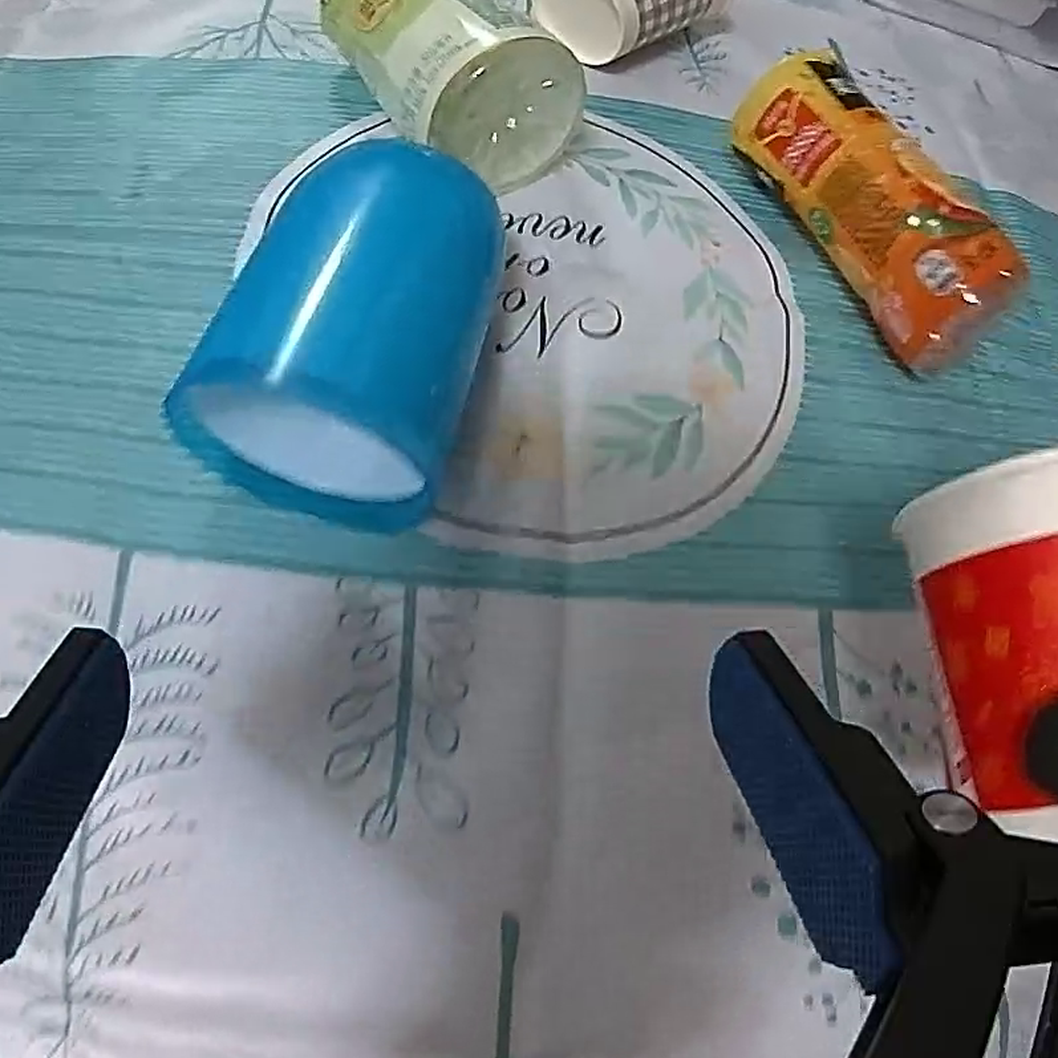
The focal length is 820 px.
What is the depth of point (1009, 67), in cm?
42.0
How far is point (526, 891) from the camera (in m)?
0.180
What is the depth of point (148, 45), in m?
0.337
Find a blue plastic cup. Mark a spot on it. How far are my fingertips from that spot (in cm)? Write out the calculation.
Where the fingertips would meet: at (407, 636), depth ≈ 13.1 cm
Blue plastic cup: at (321, 388), depth ≈ 18.2 cm
Ahead = object depth - fingertip depth = 18.2 - 13.1 = 5.1 cm
Right of the fingertips ≈ -1.9 cm
Down from the fingertips ≈ -4.3 cm
Total distance = sqrt(ahead^2 + right^2 + down^2) = sqrt(5.1^2 + (-1.9)^2 + (-4.3)^2) = 6.9 cm
